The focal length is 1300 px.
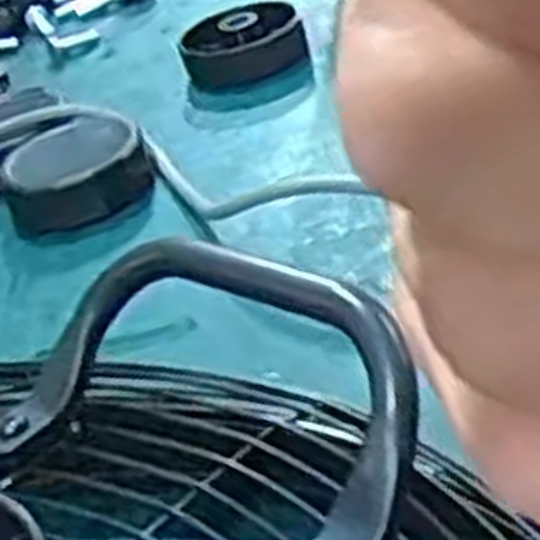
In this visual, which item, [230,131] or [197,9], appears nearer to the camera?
[230,131]

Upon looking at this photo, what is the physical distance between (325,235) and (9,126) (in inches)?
7.27

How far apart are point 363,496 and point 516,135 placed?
158 millimetres

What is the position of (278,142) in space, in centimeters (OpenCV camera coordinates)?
(0.4, -5.8, 59.2)

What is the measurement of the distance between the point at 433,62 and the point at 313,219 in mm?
409

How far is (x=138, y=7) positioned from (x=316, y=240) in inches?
13.32

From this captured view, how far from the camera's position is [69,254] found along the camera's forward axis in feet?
1.81

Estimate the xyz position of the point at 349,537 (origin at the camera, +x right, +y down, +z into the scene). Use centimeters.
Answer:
(1.5, 5.1, 25.5)

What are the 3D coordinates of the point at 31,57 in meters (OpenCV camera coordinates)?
(-0.137, -0.122, 0.749)

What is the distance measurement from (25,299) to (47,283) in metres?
0.01

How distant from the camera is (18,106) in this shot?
636 millimetres

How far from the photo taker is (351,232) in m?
0.51

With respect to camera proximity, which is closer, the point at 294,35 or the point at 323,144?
the point at 323,144

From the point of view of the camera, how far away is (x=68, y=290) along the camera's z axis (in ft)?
1.73

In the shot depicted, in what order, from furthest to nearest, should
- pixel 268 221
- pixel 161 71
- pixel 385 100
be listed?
1. pixel 161 71
2. pixel 268 221
3. pixel 385 100

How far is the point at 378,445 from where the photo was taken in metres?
0.26

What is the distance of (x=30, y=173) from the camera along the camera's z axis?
579 millimetres

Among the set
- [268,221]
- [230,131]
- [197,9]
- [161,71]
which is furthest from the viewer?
[197,9]

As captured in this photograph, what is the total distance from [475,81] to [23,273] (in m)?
0.45

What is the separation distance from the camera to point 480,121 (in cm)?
11.3

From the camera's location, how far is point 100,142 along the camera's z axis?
580 millimetres

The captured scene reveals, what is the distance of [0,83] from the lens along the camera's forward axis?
703 millimetres
